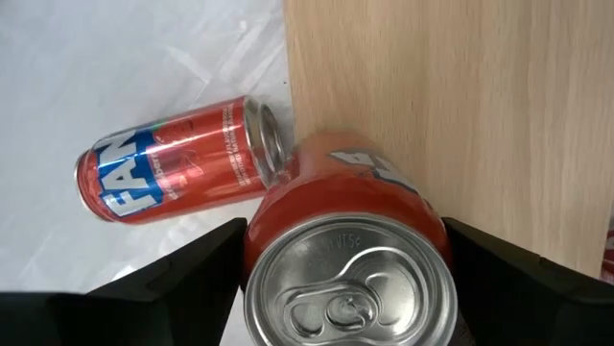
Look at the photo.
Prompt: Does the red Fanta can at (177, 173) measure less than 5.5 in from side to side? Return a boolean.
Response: true

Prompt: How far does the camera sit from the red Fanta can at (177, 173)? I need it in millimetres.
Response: roughly 178 mm

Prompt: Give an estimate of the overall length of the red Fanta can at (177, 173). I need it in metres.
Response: roughly 0.125 m

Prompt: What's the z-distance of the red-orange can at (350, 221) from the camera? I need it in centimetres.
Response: roughly 7.7 cm

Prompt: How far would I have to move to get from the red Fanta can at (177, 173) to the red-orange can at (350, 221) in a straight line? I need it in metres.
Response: roughly 0.133 m

